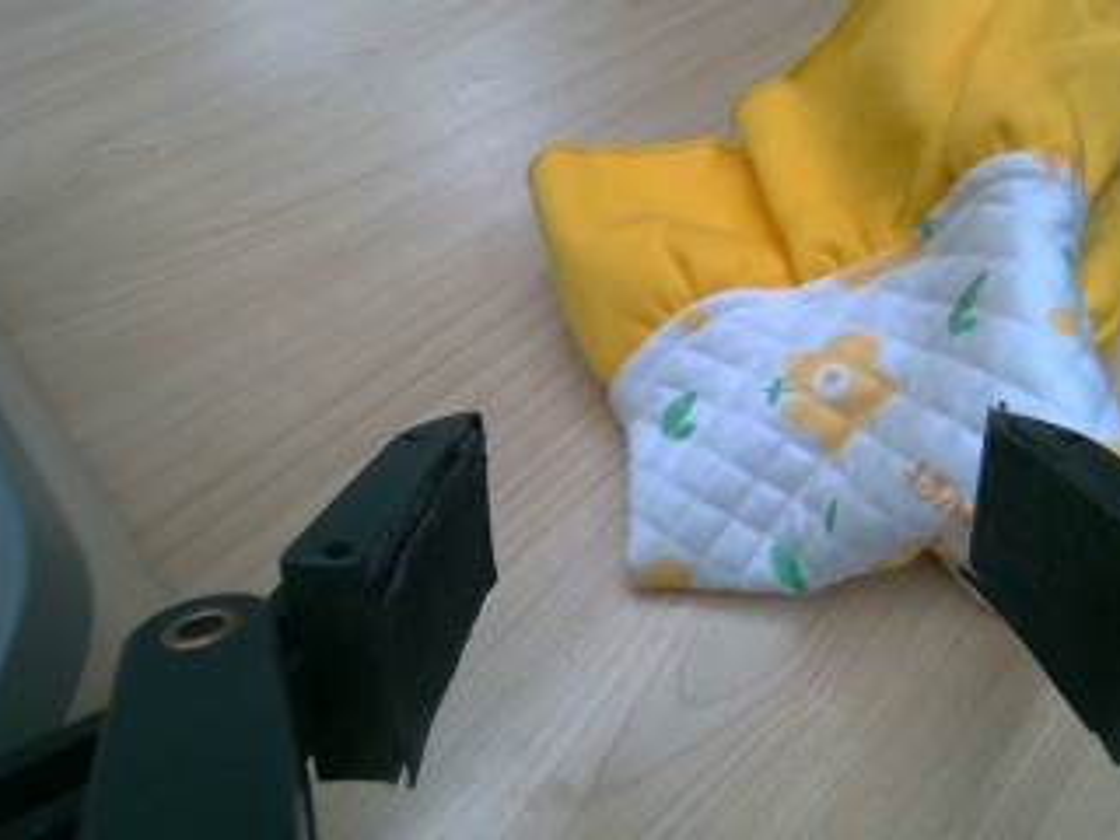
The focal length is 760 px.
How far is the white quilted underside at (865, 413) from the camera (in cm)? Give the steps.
Physical span: about 10.9 cm
Edge pixels: (632, 529), (1083, 306)
Apparent span = sqrt((1083 - 632)^2 + (529 - 306)^2) = 503 px
Distance = focal length * physical span / apparent span = 760 * 10.9 / 503 = 16.5 cm
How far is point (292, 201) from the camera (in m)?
0.27
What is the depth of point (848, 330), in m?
0.19
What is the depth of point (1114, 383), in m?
0.23
